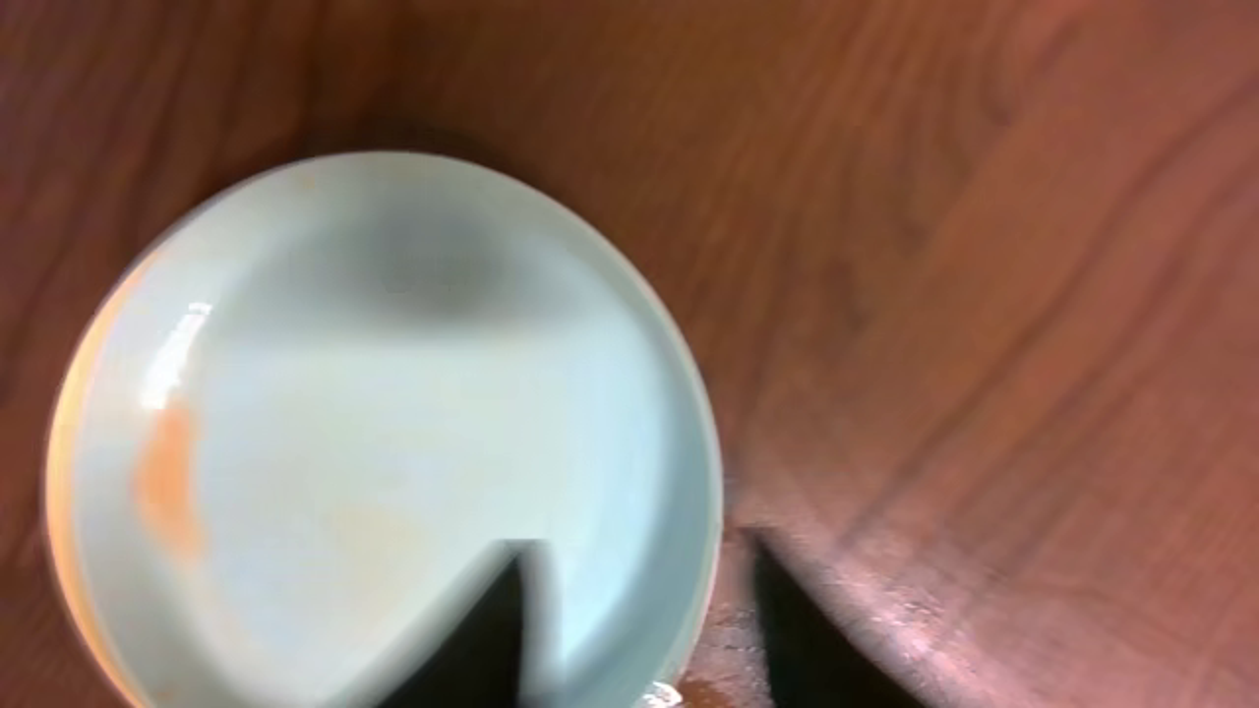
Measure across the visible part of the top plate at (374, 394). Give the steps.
Real size: about 20.1 cm
Edges: (52, 429), (715, 429)
Size in the image = 715 - 52 = 663 px
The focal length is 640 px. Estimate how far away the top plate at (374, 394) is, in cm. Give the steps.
Depth = focal length * real size / size in the image = 640 * 20.1 / 663 = 19.4 cm
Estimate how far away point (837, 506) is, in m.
0.221
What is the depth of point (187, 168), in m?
0.209
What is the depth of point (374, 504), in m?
0.211
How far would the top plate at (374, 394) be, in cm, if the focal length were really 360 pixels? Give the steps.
Depth = focal length * real size / size in the image = 360 * 20.1 / 663 = 10.9 cm
